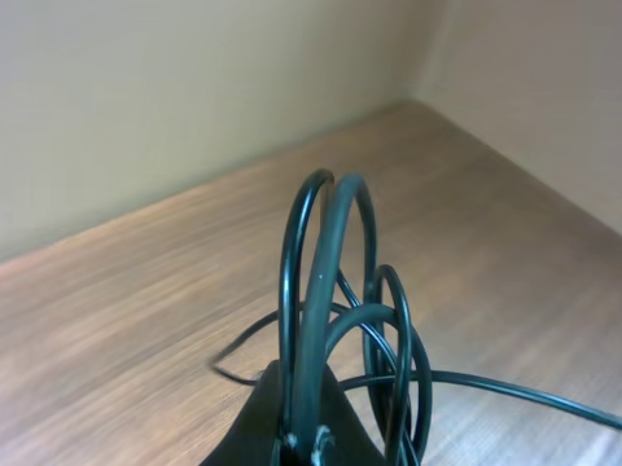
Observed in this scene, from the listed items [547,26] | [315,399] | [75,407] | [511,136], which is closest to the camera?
[315,399]

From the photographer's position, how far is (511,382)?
20.92 inches

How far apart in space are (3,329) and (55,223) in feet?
0.512

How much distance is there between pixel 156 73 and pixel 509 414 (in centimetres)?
60.9

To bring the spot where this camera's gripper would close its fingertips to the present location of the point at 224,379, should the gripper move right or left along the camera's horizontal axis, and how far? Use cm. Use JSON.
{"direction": "left", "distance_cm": 9.8}

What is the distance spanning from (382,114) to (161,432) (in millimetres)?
727

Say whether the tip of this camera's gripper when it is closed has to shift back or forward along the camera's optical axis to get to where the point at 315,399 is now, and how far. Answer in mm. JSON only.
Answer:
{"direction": "back", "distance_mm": 23}

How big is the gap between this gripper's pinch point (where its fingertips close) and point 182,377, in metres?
0.433

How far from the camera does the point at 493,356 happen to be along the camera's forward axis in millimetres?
553

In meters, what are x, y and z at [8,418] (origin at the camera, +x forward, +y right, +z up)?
(0.426, -0.316, -0.194)

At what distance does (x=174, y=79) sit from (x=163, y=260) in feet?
0.808

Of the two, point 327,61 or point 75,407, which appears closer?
point 75,407

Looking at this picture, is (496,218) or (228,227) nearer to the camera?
(228,227)

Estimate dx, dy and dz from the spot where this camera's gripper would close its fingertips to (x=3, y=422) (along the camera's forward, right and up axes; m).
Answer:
(0.329, -0.317, -0.163)

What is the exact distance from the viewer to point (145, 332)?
20.11 inches

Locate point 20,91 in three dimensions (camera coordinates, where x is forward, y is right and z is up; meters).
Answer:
(0.444, -0.315, 0.154)

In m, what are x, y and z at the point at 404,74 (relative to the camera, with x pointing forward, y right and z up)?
(0.884, 0.197, 0.333)

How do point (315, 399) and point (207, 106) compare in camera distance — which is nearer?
point (315, 399)

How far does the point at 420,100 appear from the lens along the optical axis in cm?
95.8

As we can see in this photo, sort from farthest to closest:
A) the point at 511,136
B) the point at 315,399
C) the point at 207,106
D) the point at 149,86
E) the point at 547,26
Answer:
1. the point at 511,136
2. the point at 547,26
3. the point at 207,106
4. the point at 149,86
5. the point at 315,399

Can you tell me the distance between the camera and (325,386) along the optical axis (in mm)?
78

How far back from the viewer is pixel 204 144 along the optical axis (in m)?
0.661

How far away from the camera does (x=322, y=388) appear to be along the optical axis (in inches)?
3.02

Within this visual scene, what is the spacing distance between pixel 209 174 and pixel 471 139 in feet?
1.793

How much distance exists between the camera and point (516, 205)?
2.504ft

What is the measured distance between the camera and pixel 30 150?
1.617 ft

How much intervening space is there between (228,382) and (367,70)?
61.0 centimetres
